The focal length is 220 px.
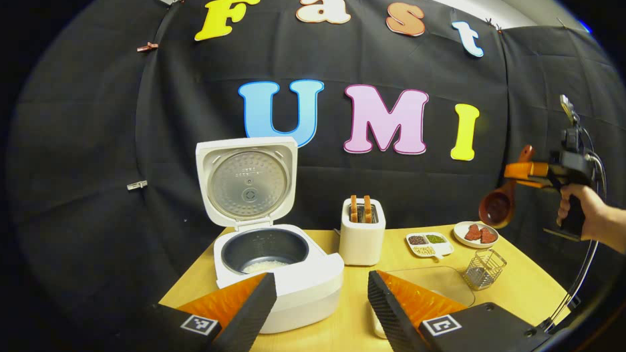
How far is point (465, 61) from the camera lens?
666 millimetres

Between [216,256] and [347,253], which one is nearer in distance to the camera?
[216,256]

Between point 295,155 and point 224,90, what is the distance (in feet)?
1.620

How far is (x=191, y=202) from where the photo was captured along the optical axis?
0.824 m

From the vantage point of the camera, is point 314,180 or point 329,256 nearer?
point 329,256

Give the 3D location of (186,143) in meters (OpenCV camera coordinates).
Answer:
(-0.517, -0.153, 0.757)

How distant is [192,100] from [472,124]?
1213 millimetres

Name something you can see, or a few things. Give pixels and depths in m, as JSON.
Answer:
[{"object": "black cloth", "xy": [358, 60], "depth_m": 0.716}]

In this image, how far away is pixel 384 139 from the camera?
0.780 metres

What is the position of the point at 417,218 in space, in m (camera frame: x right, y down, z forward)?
(0.466, 0.212, 0.854)

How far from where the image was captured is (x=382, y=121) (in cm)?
76.6

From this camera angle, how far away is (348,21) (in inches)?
26.26

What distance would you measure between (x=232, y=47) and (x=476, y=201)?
1.390 meters

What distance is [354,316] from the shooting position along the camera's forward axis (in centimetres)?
37.5

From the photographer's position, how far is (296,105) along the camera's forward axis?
0.754 metres

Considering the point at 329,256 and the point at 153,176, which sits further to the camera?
the point at 153,176

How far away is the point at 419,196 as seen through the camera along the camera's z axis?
83.1cm

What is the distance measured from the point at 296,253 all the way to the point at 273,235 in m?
0.083
